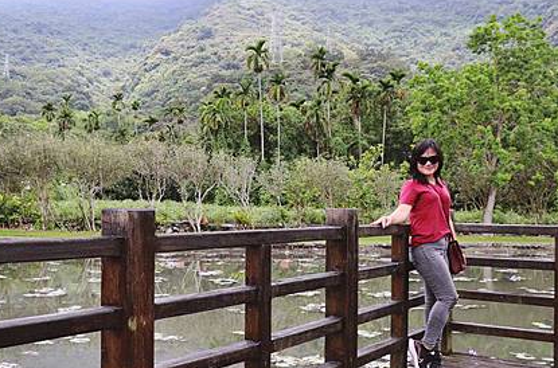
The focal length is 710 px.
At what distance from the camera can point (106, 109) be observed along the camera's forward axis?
52350 mm

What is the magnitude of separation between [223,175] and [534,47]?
419 inches

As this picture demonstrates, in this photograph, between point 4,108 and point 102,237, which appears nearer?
point 102,237

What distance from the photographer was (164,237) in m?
2.49

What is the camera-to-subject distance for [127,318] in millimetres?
2305

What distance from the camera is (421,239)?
3995 millimetres

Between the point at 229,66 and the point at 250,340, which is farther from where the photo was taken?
the point at 229,66

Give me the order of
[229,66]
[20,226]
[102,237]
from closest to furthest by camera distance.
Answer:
1. [102,237]
2. [20,226]
3. [229,66]

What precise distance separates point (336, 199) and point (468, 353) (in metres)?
18.0

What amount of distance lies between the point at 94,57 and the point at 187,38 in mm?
9335

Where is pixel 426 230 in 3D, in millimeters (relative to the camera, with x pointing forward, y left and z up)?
(3980, -815, -256)

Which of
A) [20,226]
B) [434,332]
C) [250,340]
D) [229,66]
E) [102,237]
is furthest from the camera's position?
[229,66]

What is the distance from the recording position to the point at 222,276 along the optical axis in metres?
14.3

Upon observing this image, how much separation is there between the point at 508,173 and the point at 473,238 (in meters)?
2.37

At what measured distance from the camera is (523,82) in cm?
2275

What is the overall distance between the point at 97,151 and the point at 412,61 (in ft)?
128

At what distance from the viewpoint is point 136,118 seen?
4783cm

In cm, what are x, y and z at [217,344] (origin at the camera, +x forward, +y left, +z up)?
(810, 71, -184)

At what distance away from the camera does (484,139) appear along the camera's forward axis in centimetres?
2277

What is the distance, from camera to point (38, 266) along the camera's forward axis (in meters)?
16.4

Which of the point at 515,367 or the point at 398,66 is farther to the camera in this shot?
the point at 398,66

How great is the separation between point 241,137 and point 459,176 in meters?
14.4

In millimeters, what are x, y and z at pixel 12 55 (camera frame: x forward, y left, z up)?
(67896, 26089, 12591)
